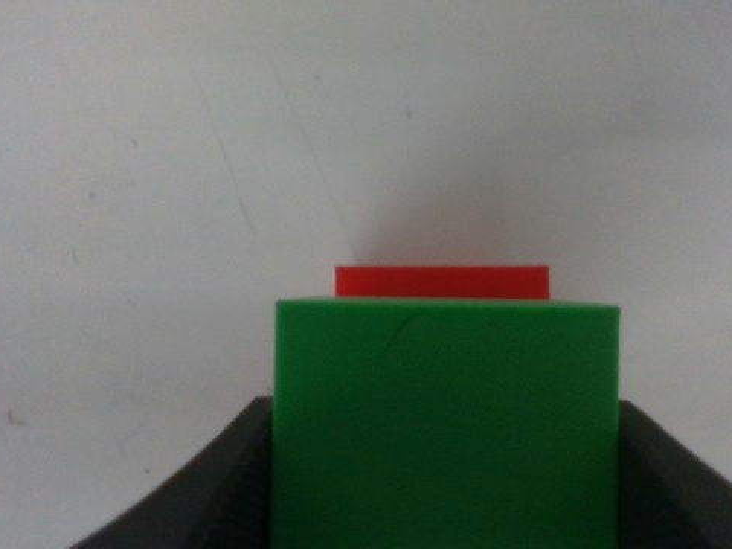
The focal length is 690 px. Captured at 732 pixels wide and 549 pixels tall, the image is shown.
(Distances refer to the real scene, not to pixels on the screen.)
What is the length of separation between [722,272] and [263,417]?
0.528ft

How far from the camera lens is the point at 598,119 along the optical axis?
0.691ft

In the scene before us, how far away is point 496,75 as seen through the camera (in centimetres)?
21.0

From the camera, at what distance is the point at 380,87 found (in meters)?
0.208

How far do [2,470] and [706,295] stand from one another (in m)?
0.215

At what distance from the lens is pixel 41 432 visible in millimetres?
205

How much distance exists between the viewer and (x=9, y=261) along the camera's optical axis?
206 mm

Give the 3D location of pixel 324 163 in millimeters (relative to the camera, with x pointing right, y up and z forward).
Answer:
(-12, 33, 207)

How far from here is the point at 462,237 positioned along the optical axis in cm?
20.7

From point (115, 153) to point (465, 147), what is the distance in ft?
0.340

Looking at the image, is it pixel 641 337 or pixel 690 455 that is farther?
pixel 641 337

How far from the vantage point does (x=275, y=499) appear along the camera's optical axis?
108 millimetres

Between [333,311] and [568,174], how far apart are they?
12.6 cm

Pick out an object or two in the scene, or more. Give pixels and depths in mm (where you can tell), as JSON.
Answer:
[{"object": "red cube", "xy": [441, 282]}, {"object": "green cube", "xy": [446, 420], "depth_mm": 107}]

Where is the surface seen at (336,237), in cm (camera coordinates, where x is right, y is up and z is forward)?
(-0.9, 1.1, 20.6)

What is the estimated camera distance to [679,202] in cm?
20.9

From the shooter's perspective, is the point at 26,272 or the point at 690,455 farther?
the point at 26,272
